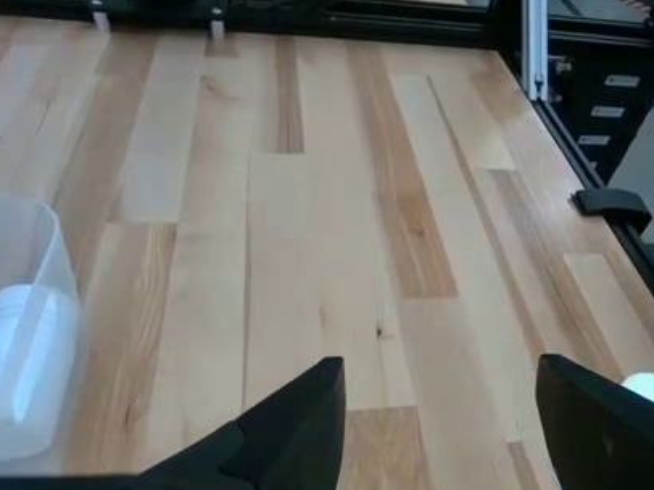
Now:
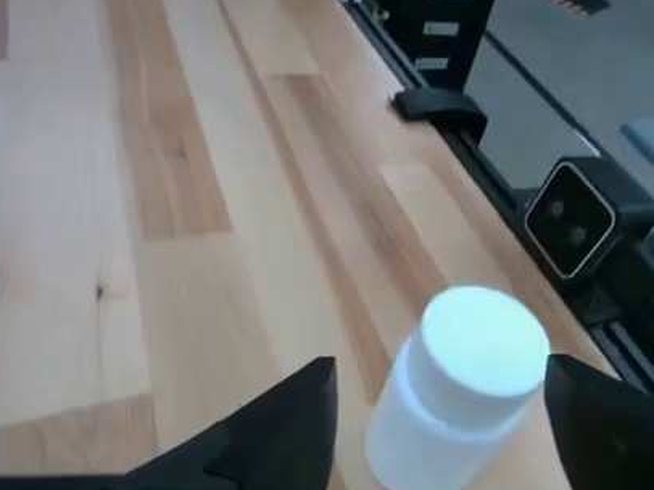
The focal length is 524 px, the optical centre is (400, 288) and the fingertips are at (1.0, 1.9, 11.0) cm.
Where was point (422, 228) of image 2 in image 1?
[595, 307]
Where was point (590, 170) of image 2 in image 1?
out of view
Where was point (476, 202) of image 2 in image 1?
[638, 290]
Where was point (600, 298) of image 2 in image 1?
out of view
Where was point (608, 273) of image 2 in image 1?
out of view
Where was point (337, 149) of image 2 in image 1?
[530, 235]
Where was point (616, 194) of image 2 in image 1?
out of view
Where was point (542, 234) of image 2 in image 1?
out of view
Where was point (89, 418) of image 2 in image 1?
[381, 416]
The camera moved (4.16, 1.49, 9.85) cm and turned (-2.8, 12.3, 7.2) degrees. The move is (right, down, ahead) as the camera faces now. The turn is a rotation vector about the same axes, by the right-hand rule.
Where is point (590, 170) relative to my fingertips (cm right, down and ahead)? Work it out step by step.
Same point in image 1: out of view, so can't triangulate
Estimated depth ≈ 23.6 cm
Right of the camera = (x − centre x) × depth ÷ focal length = (590 − 400) × 23.6 ÷ 524 = 8.6 cm
Down from the camera = (y − centre y) × depth ÷ focal length = (170 − 288) × 23.6 ÷ 524 = -5.3 cm
From the fingertips = (right, down, depth) − fingertips = (8.6, -5.3, 23.6) − (1.0, 1.9, 11.0) = (7.6, -7.2, 12.6) cm
Would the fingertips close on that exact spot? no
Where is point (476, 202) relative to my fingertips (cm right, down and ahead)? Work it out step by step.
Same point in image 1: (638, 290)
Lens distortion: small
Corrected for the turn = (638, 290) rotated by (2.8, -12.3, -7.2) degrees = (510, 244)
Shift in y = 244 − 202 = 42 px
Pixels from centre = 244 − 288 = -44 px
Depth = (focal length × move down − pixels from centre × move ahead) ÷ shift = (524 × 1.49 − (-44) × 9.85) ÷ 42 = (780.76 − (-433.4)) ÷ 42 = 1214.16 ÷ 42 = 28.9 cm
Right of the camera = (x − centre x) × depth ÷ focal length = (476 − 400) × 28.9 ÷ 524 = 4.2 cm
Down from the camera = (y − centre y) × depth ÷ focal length = (202 − 288) × 28.9 ÷ 524 = -4.7 cm
From the fingertips = (right, down, depth) − fingertips = (4.2, -4.7, 28.9) − (1.0, 1.9, 11.0) = (3.2, -6.6, 17.9) cm
Would the fingertips close on that exact spot? no
